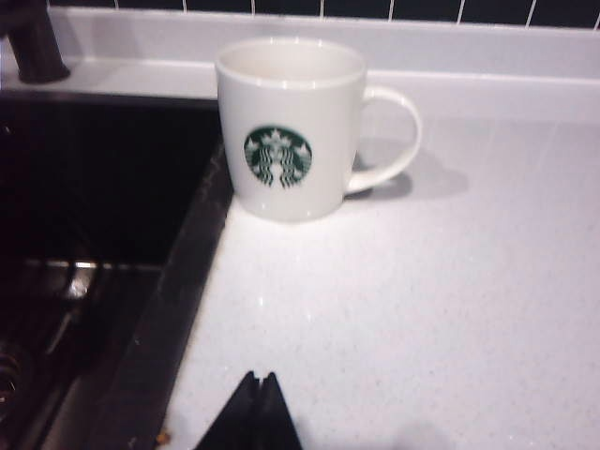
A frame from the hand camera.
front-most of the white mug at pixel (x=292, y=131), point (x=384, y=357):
point (x=384, y=357)
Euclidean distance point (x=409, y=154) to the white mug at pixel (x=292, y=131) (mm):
78
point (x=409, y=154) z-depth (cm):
26
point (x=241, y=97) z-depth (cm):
23
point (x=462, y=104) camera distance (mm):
439
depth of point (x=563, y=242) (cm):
26
